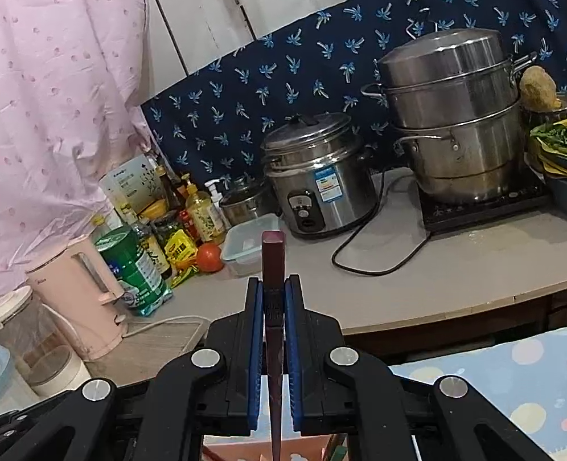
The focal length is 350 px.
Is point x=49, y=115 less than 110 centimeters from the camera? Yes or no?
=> yes
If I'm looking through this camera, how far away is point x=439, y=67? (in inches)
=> 20.0 inches.
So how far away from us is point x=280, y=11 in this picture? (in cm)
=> I'd say 94.9 centimeters.
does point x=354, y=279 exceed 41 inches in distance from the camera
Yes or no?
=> no
